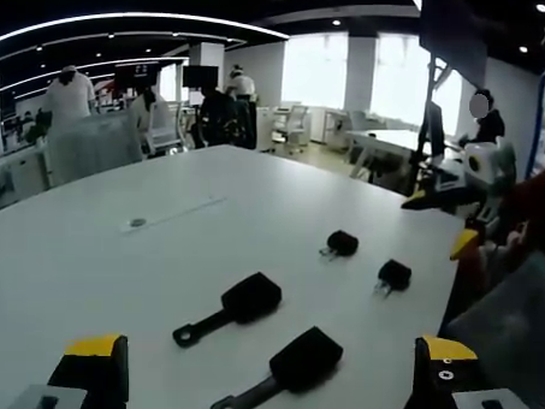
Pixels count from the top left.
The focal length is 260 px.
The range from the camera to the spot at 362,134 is 209cm.
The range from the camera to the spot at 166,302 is 33cm.
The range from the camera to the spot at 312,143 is 471cm.
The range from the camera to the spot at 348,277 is 40cm.
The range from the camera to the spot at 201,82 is 343cm.
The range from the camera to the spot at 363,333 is 29cm.
